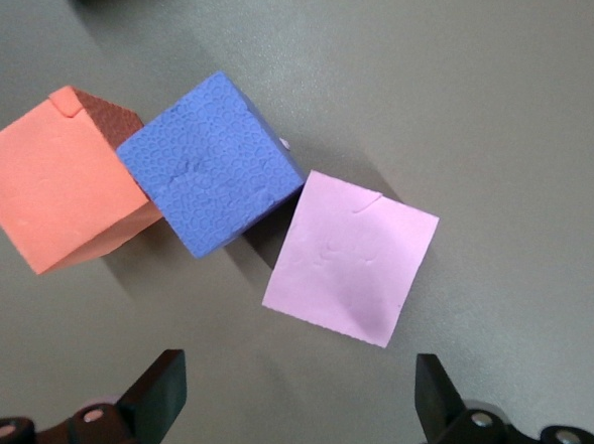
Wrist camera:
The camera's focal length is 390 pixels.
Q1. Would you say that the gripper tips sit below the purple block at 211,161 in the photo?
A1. Yes.

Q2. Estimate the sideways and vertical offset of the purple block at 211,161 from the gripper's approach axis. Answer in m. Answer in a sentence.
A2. To line the gripper up with the purple block at 211,161 in its own frame, it should move 0.038 m to the left and 0.089 m up.

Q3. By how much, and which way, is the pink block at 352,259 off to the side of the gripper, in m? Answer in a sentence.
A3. Lining my fingers up with the pink block at 352,259 takes a sideways move of 0.022 m to the right.

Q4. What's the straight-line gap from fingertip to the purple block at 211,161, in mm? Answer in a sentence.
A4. The separation between the fingertips and the purple block at 211,161 measures 97 mm.

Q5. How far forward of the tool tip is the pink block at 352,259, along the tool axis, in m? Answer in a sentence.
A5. The axial distance from the jaws to the pink block at 352,259 is 0.011 m.

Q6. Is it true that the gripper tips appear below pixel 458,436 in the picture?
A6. No.

